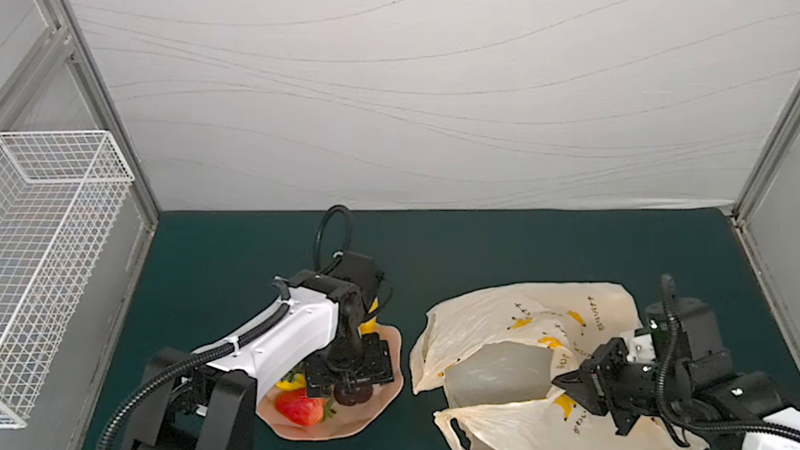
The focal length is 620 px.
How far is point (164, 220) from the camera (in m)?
1.26
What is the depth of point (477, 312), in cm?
95.2
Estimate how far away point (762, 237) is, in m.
1.25
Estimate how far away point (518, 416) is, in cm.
75.7
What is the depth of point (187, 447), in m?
0.51
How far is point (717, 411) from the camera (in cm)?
58.6
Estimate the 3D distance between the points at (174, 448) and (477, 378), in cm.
56.1
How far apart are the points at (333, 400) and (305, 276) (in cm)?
28.9
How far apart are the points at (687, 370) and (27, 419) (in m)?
0.65
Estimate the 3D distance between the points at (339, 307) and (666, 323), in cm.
34.6
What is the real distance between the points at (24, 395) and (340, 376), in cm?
35.6
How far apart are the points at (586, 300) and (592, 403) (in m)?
0.36
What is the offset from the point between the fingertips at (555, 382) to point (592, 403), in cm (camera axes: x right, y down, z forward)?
2.9, 1.1, -7.7
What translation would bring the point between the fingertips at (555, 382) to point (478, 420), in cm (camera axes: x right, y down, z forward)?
-10.5, 3.6, -6.0
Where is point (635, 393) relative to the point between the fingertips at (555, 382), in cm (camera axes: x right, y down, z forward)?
6.6, -0.9, -11.6
